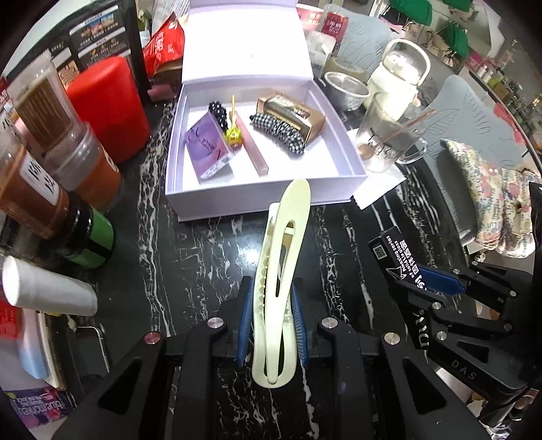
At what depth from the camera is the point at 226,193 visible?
0.20m

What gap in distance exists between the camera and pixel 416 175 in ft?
1.03

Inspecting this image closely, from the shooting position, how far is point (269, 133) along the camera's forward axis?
0.954 ft

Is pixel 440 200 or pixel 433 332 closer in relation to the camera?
pixel 433 332

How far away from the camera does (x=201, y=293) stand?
20.4cm

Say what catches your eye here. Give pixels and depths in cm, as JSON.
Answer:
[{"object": "purple card", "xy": [208, 149], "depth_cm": 23.4}, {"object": "gold box", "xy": [295, 115], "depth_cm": 26.3}, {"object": "pink tube", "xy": [254, 149], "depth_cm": 26.3}, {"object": "checked scrunchie", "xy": [281, 134], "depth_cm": 26.6}, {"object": "white box", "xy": [257, 203], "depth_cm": 22.8}, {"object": "cream hair clip", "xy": [281, 281], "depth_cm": 11.0}]

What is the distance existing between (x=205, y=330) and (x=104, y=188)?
0.23 m

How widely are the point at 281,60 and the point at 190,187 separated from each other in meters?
0.27

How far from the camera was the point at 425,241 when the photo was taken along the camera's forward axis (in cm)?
26.1

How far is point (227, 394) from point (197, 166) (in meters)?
0.27

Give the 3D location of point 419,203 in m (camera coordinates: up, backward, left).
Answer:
(0.044, -0.288, -0.256)

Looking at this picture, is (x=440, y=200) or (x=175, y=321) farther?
(x=440, y=200)

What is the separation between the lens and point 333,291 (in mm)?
220

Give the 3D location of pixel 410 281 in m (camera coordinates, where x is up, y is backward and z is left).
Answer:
(-0.043, -0.137, -0.114)

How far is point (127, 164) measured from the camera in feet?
0.82

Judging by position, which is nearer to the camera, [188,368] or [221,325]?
[188,368]

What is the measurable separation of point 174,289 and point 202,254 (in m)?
0.05

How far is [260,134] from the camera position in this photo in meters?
0.29
